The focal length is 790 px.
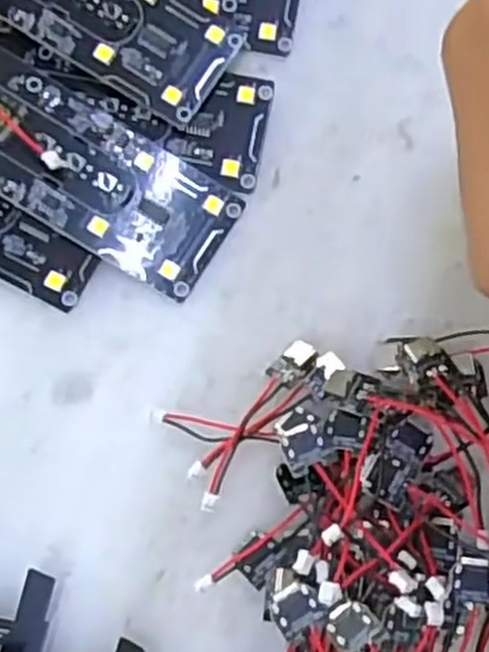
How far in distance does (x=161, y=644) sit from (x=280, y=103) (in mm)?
163

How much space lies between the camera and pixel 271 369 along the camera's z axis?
224 mm

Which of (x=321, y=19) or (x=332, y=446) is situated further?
(x=321, y=19)

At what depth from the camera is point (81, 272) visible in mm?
238

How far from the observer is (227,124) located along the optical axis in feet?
0.817

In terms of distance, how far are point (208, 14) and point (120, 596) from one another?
177 millimetres

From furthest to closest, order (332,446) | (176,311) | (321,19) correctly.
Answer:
(321,19), (176,311), (332,446)

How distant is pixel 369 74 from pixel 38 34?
4.07 inches

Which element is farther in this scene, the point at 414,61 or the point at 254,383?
the point at 414,61

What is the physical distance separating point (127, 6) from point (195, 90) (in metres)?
0.033

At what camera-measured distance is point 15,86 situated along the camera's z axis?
243 millimetres

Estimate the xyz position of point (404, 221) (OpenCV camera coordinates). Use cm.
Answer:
(4.9, -3.2, 23.7)

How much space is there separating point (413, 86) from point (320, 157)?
0.039 metres

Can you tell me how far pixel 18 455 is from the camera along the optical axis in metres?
0.224

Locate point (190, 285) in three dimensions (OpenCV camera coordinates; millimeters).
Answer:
(-16, -12, 237)

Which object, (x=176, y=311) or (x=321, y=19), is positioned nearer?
(x=176, y=311)

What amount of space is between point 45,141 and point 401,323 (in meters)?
0.117

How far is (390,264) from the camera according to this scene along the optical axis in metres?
0.234

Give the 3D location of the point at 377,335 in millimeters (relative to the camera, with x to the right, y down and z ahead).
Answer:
(39, 3, 227)

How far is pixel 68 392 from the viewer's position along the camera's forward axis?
0.228 m

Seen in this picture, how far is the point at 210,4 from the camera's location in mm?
255

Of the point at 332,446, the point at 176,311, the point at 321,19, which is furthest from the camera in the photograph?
the point at 321,19

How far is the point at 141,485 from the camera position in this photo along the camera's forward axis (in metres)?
0.219
